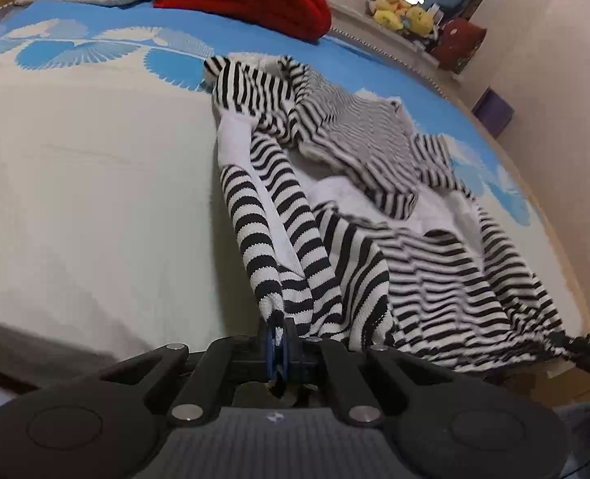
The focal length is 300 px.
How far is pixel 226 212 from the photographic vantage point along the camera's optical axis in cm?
28.7

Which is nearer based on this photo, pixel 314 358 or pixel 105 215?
pixel 314 358

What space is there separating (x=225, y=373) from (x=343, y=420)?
3.7 cm

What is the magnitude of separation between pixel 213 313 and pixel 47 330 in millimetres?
133

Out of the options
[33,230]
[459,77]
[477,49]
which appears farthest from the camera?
[459,77]

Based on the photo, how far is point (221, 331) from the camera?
218mm

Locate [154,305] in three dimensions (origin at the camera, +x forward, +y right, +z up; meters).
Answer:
(0.205, -0.105, -0.049)

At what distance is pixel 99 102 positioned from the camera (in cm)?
31.4

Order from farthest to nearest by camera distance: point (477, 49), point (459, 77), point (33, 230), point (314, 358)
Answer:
point (459, 77), point (477, 49), point (33, 230), point (314, 358)

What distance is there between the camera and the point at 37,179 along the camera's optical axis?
0.705 feet

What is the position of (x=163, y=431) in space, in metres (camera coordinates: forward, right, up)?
(0.050, -0.028, -0.041)

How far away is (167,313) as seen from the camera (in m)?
0.207

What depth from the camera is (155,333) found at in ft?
0.637

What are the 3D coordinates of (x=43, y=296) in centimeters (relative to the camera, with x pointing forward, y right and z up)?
(16.5, -18.8, -4.1)

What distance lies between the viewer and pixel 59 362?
0.157m

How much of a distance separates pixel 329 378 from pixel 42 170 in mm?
324

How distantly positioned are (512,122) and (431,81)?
1.714 feet

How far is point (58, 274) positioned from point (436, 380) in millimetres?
247

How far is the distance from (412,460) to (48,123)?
433 millimetres

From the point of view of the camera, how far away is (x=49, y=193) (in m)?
0.213

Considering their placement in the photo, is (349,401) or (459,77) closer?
(349,401)

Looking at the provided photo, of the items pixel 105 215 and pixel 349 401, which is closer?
pixel 349 401

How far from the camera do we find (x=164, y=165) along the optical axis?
0.961ft
